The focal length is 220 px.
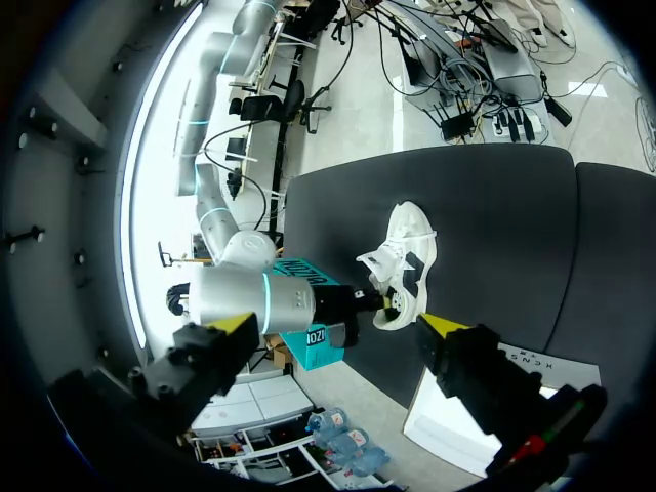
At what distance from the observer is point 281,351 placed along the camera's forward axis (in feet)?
9.462

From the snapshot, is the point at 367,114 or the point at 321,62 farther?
the point at 321,62

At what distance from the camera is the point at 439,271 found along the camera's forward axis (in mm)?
431

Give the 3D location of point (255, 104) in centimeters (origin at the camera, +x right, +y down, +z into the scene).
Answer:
(-95.2, -168.6, 215.0)

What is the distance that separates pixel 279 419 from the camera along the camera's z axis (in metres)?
2.133

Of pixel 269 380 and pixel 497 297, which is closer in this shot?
pixel 497 297

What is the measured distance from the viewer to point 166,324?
258.8 centimetres

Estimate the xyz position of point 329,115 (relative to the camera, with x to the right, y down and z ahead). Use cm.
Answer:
(-4.0, -144.7, 219.2)

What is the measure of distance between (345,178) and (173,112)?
3.452 meters

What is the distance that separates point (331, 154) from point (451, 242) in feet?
6.549

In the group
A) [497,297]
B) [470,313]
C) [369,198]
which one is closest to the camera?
[497,297]

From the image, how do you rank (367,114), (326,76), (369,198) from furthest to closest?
(326,76) > (367,114) > (369,198)

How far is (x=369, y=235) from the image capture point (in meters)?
0.620

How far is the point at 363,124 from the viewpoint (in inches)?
67.90

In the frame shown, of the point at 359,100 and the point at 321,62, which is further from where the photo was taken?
the point at 321,62

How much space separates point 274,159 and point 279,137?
406 millimetres

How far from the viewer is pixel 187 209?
2649 millimetres

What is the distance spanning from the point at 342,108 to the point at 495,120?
1.650 m

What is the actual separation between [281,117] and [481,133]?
85.34 inches

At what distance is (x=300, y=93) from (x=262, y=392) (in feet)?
13.328

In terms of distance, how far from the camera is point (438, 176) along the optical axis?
1.408 ft

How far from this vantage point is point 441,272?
42.7cm

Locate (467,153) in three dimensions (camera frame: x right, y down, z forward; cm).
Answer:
(28.3, -18.4, 36.2)
